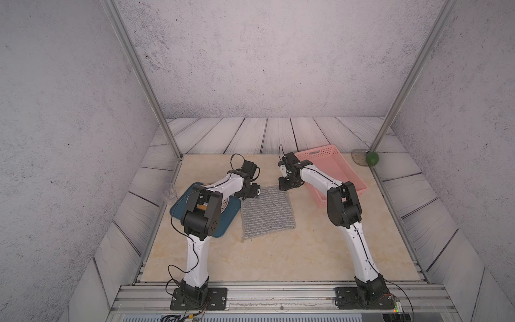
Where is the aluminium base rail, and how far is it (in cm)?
(424, 299), 75.1 cm
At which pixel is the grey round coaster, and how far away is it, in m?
(360, 156), 1.229 m
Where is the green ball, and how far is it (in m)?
(372, 158), 1.164 m
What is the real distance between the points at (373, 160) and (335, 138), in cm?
24.4
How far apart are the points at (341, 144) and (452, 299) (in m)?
0.820
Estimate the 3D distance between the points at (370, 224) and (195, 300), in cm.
80.6
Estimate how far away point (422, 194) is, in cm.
88.2
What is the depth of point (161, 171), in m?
1.091
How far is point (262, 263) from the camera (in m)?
0.834
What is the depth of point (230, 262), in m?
0.838
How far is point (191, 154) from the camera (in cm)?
126.1
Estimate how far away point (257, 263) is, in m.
0.832
